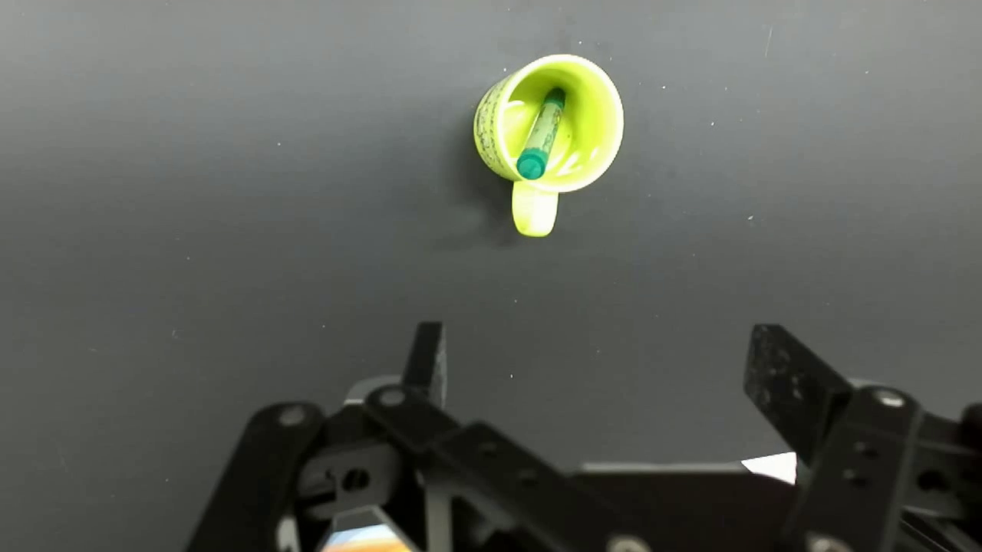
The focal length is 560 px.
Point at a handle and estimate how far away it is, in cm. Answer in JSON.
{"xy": [543, 208], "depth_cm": 39.2}
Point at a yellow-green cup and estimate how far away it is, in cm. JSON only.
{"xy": [591, 125], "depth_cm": 41.4}
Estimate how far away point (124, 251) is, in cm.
41.4
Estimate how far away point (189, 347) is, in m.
0.439
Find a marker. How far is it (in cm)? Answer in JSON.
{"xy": [533, 159], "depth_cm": 35.1}
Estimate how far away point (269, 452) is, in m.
0.097
